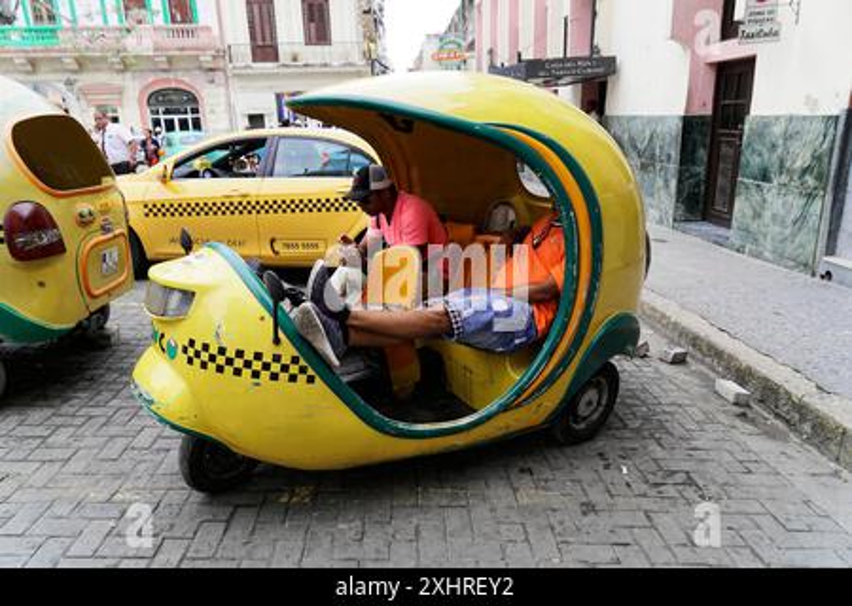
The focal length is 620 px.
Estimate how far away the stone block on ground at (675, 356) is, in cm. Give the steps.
Endpoints: (660, 355), (688, 355)
Physical size ~ 20.4 cm
Size in the image = 688 - 660 = 28 px
Depth = focal length * physical size / size in the image = 620 * 20.4 / 28 = 451.7 cm
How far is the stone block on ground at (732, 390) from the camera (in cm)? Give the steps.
Endpoints: (714, 381), (749, 404)
Physical size ~ 26.2 cm
Size in the image = sqrt((749 - 714)**2 + (404 - 381)**2) = 42 px
Depth = focal length * physical size / size in the image = 620 * 26.2 / 42 = 386.8 cm
